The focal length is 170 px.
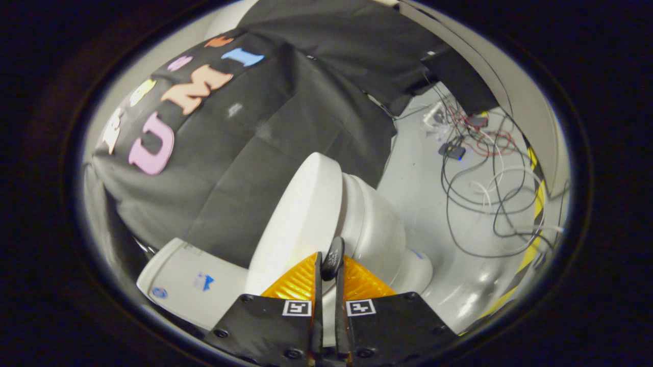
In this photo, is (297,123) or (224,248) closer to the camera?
(224,248)

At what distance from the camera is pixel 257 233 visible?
668 mm

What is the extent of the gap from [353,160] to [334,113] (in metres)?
0.322

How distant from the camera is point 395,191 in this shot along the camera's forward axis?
707mm

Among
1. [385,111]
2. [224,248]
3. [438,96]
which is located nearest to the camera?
[224,248]

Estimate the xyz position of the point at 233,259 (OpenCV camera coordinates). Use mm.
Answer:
(-442, 359, 605)

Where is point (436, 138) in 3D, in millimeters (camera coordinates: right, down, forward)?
(476, -266, 611)

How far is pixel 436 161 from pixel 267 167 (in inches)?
28.07

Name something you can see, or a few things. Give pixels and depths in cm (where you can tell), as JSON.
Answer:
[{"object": "black cloth wall", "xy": [244, 153], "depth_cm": 64.9}, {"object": "white toilet lid", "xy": [301, 214]}, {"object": "white tank", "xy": [188, 280]}]

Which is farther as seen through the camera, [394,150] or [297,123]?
[394,150]

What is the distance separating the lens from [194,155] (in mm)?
540

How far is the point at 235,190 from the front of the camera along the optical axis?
63.2 cm

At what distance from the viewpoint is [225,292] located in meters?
0.287

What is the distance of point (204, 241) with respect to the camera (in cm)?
54.7

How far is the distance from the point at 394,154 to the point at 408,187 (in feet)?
1.069

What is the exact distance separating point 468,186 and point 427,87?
92.8 cm

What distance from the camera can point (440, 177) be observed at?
0.512 m

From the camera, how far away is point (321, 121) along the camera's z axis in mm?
807
